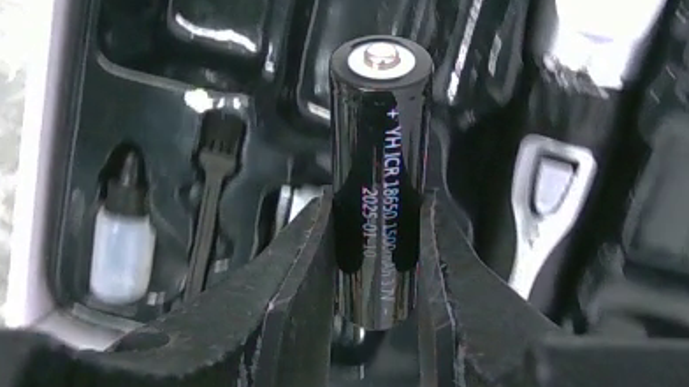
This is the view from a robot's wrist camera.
Copying the photo's arrangement of the black cylindrical battery at pixel (x=378, y=73) and the small oil bottle at pixel (x=125, y=231) onto a shelf, which side would the small oil bottle at pixel (x=125, y=231) occupy, right or left? Return JSON. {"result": "left"}
Sorting items by how far they are from the camera, closest first, does the small oil bottle at pixel (x=125, y=231) come after the black cylindrical battery at pixel (x=378, y=73)? Return JSON. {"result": "yes"}
If you extend the line from the small oil bottle at pixel (x=125, y=231) through the black cylindrical battery at pixel (x=378, y=73) beyond the black cylindrical battery at pixel (x=378, y=73), does it keep heading left or right horizontally? Return JSON. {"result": "right"}
If you ran a tape measure from the lens to each object, which of the black cylindrical battery at pixel (x=378, y=73) or the small oil bottle at pixel (x=125, y=231) would give the smaller reading? Return JSON. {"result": "the black cylindrical battery"}
